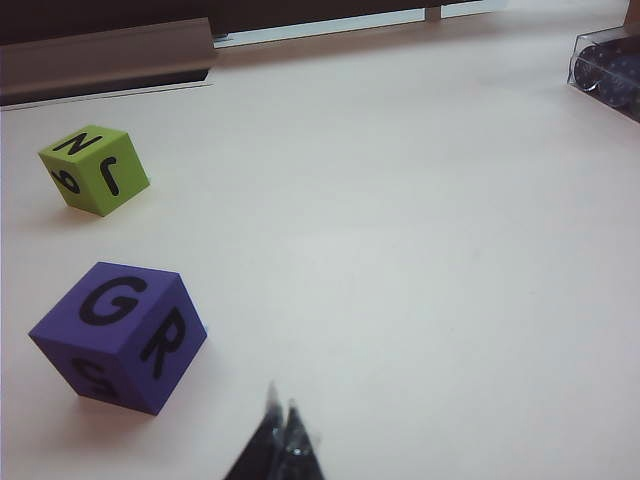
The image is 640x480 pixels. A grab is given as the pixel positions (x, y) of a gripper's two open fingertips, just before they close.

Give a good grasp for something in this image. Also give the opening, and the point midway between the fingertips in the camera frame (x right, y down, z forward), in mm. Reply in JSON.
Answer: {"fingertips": [[43, 389], [206, 298]], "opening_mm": 87, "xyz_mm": [-102, 54, 239]}

